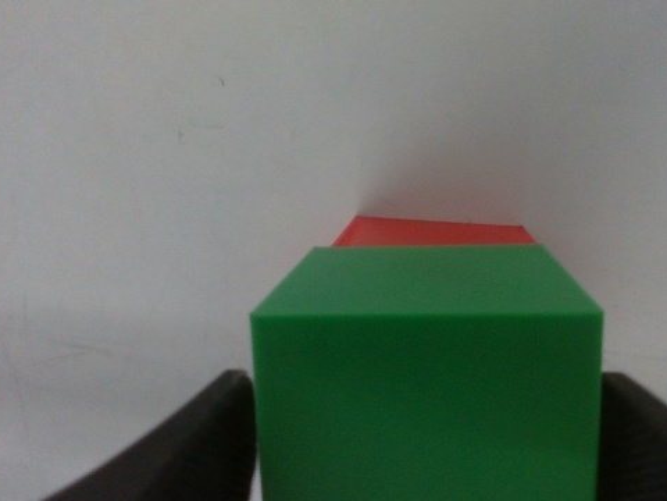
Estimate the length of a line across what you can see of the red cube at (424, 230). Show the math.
Physical size ~ 5.2 cm
Endpoints: (342, 231), (524, 229)
Apparent size = sqrt((524 - 342)**2 + (231 - 229)**2) = 182 px
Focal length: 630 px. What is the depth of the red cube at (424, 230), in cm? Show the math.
Depth = focal length * physical size / apparent size = 630 * 5.2 / 182 = 18.0 cm
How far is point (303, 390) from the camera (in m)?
0.098
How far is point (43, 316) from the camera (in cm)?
20.0
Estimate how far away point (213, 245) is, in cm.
19.0
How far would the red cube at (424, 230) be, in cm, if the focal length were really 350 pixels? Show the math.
Depth = focal length * physical size / apparent size = 350 * 5.2 / 182 = 10.0 cm
